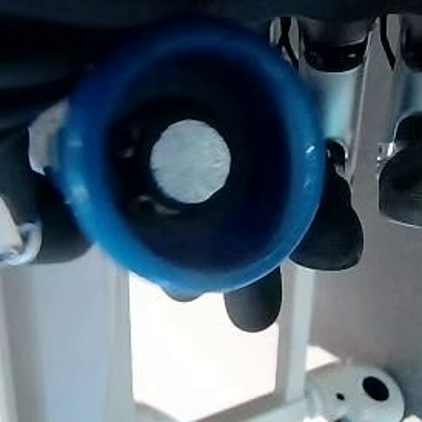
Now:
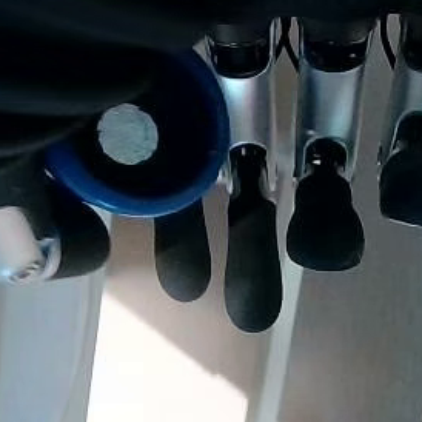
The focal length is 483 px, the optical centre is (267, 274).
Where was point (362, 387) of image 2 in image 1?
[390, 299]
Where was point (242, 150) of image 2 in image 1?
moved
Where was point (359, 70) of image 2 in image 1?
on the gripper
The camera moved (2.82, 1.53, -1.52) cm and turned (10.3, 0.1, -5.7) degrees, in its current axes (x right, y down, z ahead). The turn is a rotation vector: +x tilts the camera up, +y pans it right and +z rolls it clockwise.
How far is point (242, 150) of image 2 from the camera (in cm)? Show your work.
Match in image 1: it moved, so can't triangulate
Estimated depth ≈ 13.4 cm
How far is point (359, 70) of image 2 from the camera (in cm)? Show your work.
Match in image 1: it moves with the camera, so can't triangulate
Estimated depth ≈ 12.9 cm
